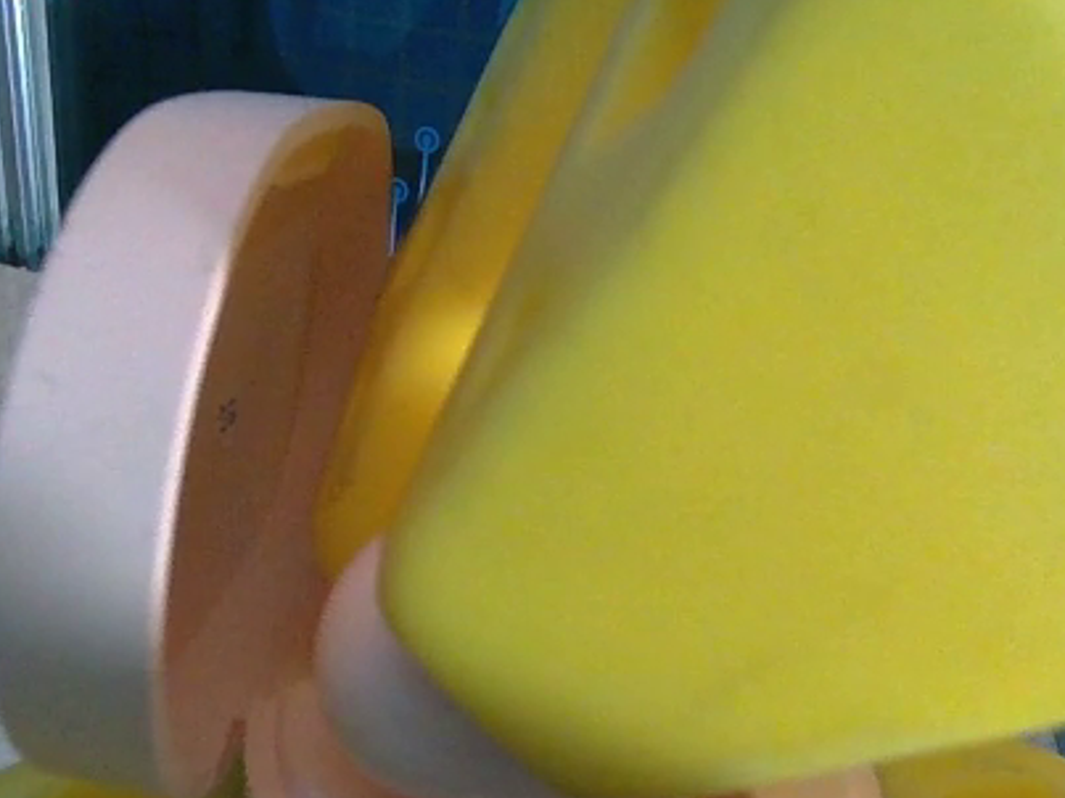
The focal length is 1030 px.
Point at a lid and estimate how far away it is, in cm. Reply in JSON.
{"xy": [154, 582], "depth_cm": 4.1}
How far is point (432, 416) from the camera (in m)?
0.067
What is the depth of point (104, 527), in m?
0.041
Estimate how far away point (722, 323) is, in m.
0.034
